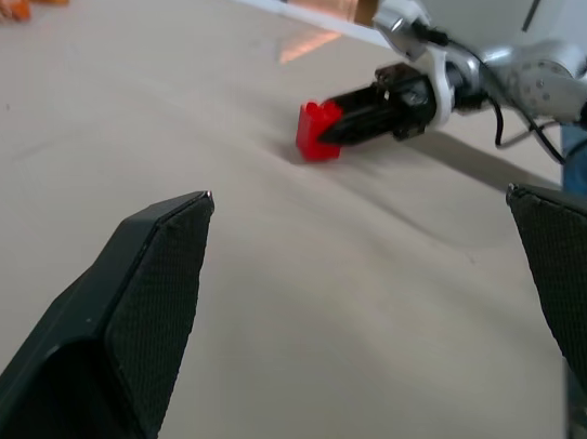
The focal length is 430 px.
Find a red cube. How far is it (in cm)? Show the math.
Location: (318, 128)
Edges: (317, 161), (320, 102)
Span in pixels = √((320 - 317)² + (161 - 102)²) = 59 px
Actual span ≈ 4.9 cm
Distance = focal length × actual span / span in pixels = 430 × 4.9 / 59 = 35.7 cm
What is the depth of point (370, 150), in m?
0.398
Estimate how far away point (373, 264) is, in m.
0.278
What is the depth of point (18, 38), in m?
0.484
